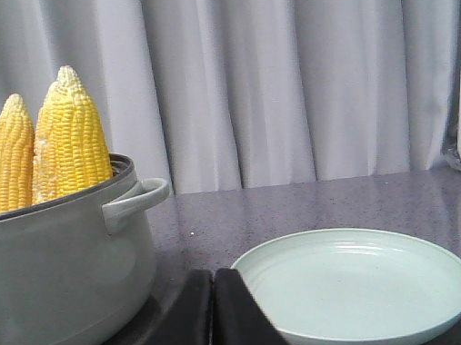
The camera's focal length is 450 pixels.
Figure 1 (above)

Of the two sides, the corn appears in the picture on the left.
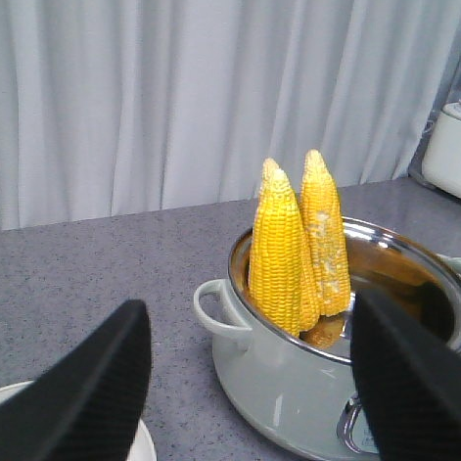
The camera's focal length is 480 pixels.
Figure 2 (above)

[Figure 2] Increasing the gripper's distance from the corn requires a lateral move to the left.
